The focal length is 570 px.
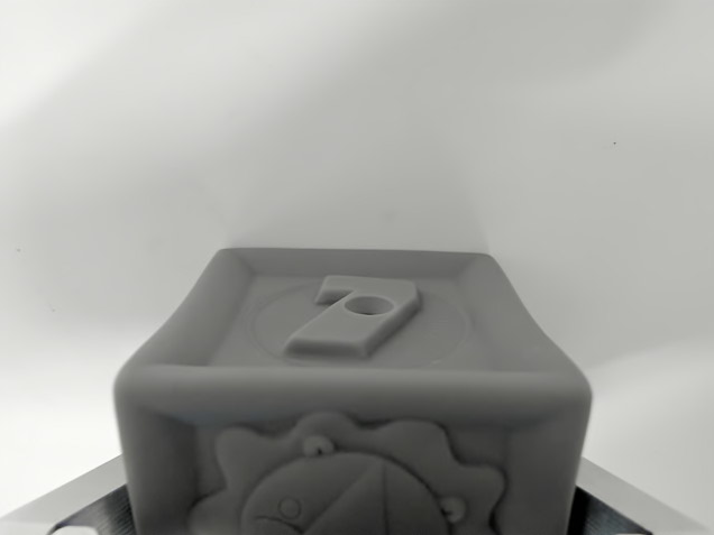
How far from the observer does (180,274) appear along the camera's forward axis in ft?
0.381

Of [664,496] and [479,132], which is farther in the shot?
[664,496]

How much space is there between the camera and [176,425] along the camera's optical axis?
6.9 cm

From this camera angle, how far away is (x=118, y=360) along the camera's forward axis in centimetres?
12.3

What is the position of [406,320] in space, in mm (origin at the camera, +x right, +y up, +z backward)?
(8, -8, -90)

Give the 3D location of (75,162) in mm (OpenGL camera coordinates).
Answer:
(-53, 20, -110)

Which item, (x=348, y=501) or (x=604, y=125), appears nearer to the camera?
(x=348, y=501)

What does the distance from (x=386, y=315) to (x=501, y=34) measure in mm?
55

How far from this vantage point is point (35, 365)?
0.123 metres

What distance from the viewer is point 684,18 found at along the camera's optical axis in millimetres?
99

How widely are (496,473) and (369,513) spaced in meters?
0.017

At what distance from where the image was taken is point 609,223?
11.1 centimetres

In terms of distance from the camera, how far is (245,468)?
0.234 feet

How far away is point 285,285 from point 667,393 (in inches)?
3.34

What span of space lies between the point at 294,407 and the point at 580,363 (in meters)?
0.075

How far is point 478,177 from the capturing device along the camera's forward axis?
0.357 feet

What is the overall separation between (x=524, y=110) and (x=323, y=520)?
78 mm

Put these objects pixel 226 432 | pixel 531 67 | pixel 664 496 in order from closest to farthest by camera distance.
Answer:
pixel 226 432 → pixel 531 67 → pixel 664 496

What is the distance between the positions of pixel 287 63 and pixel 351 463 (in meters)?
0.071

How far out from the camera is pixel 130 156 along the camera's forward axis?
0.359 feet

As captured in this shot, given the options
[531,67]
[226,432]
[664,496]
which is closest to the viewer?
[226,432]

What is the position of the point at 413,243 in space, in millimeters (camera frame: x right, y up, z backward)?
(11, 5, -113)
